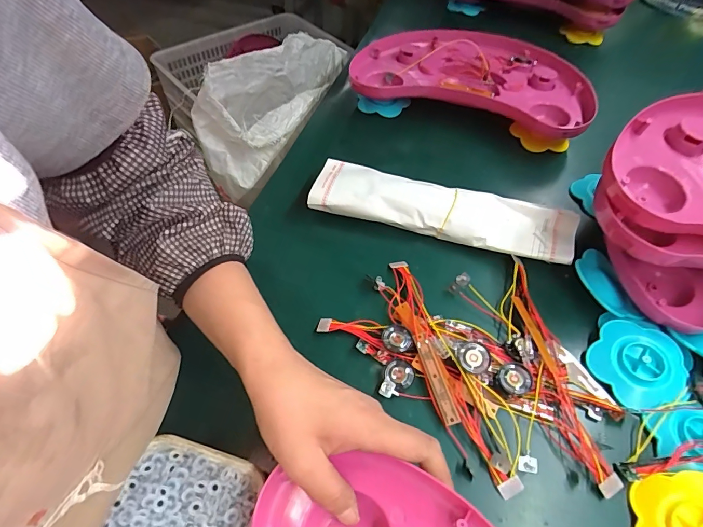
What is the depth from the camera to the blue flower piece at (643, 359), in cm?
34.7
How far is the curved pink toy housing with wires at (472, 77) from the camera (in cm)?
60.0
